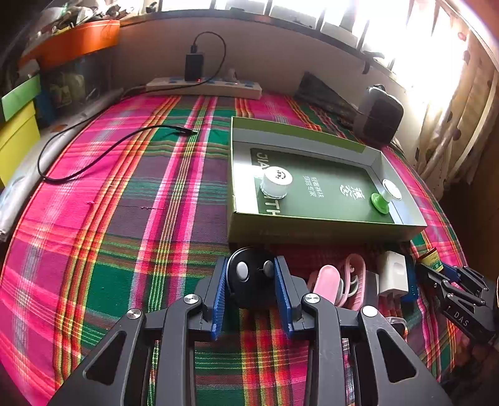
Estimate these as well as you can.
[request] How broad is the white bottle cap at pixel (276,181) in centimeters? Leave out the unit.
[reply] 2.4
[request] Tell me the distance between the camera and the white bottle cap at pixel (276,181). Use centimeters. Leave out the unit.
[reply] 16.6
